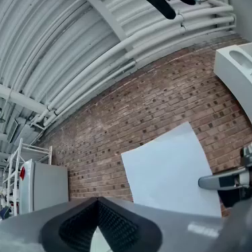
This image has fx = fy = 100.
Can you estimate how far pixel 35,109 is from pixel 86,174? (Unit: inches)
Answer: 66.5 in
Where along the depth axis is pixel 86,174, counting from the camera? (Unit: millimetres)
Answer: 1087 mm
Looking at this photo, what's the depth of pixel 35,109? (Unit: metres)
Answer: 1.506 m
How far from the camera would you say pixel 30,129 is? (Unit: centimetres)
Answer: 166.2 cm
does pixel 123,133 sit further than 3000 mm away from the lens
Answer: No
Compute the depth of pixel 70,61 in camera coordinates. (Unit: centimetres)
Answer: 131.3 cm
